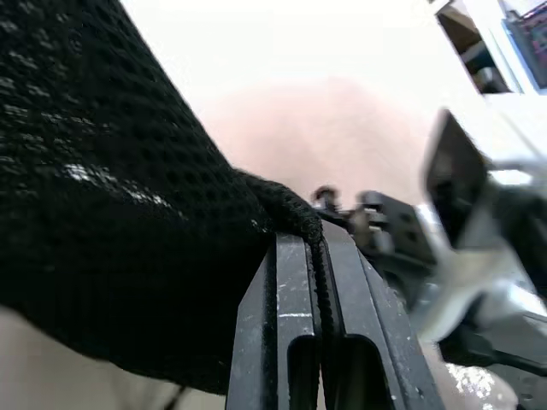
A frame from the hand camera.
Input: Order point column 469, row 279 and point column 508, row 193 by distance to the camera: which is closest?
Output: Point column 508, row 193
Input: Which is more close to camera, point column 526, row 163 or point column 332, row 248?
Output: Point column 332, row 248
Input: what depth is point column 485, row 187 at
Output: ~9.8 cm
Input: Say how far point column 485, row 187 is from point column 445, row 284.
Output: ~6.7 cm
Input: Give the depth of point column 445, row 284 relative to the camera.
Output: ~15.0 cm
Input: How far does point column 427, row 315 lie from the point of view of this shot?
Output: ~15.6 cm
Input: What's the spatial distance between point column 332, row 248 and point column 526, row 163?
Output: ~6.6 cm
